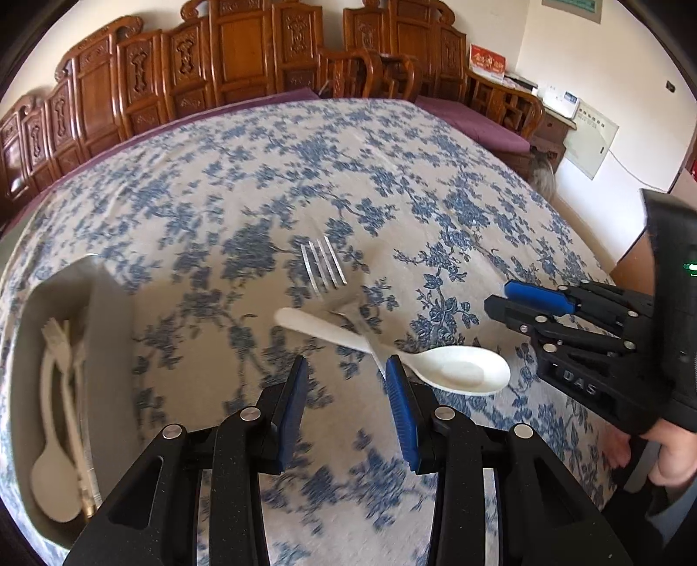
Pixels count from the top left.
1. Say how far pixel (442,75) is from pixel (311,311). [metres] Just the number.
1.516
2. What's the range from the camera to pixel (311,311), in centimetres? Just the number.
18.4
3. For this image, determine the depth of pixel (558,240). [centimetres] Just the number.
26.8
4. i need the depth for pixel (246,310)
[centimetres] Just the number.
18.0
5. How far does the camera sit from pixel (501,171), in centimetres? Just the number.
35.6
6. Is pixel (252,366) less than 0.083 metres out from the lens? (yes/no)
no
